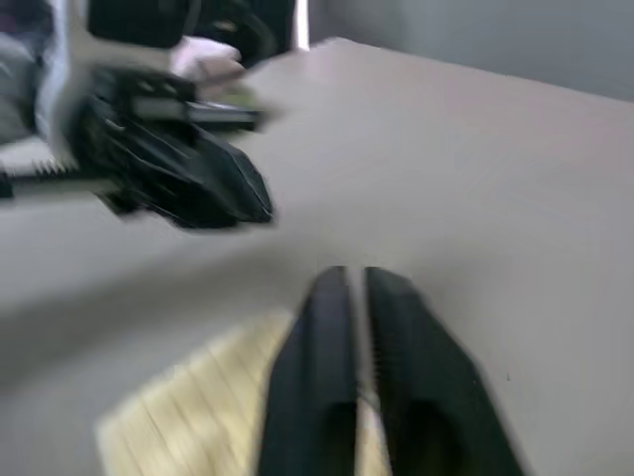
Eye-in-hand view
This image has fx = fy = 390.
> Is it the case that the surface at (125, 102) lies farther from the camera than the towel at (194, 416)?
no
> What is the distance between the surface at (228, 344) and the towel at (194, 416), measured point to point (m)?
0.042
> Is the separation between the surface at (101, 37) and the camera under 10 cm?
no
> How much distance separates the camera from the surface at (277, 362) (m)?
0.072
